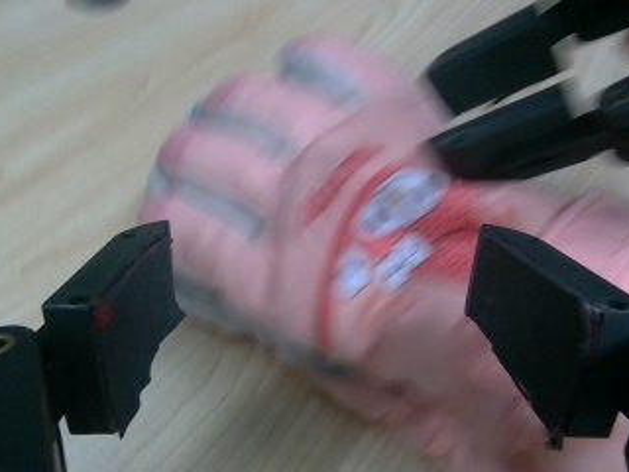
Given pixel (x=447, y=292) and pixel (x=240, y=351), return the one closer to the camera.
Answer:
Pixel (x=447, y=292)
Pixel (x=215, y=126) further away than pixel (x=24, y=150)? (yes/no)
Answer:
No
Depth-wise, pixel (x=18, y=315) or pixel (x=464, y=380): which comes first?
Answer:
Pixel (x=464, y=380)
Less than 340 millimetres between the lens and pixel (x=500, y=26)? (yes/no)
Answer:
Yes
